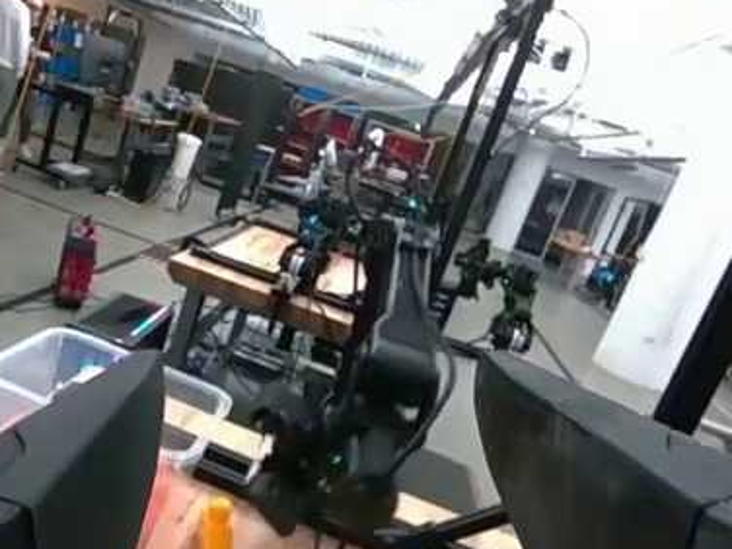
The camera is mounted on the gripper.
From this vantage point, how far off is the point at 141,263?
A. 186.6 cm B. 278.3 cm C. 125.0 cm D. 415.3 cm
D.
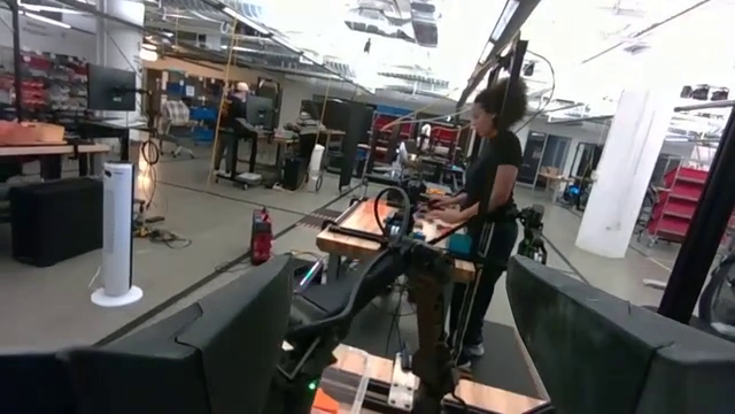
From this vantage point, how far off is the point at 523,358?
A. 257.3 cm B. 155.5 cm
A.
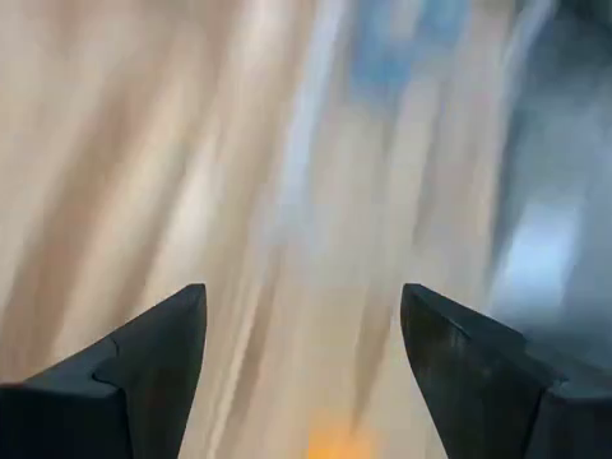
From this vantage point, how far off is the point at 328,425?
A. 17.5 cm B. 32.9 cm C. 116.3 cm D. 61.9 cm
B.
